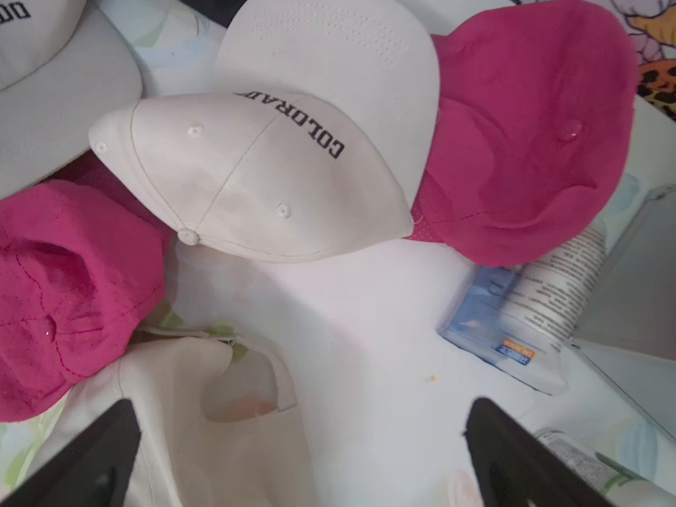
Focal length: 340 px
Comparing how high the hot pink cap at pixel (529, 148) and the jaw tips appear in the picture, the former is higher.
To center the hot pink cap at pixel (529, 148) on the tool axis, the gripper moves 0.157 metres right and 0.021 metres up.
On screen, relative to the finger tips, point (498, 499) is lower.
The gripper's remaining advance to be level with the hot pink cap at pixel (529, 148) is 0.172 metres.
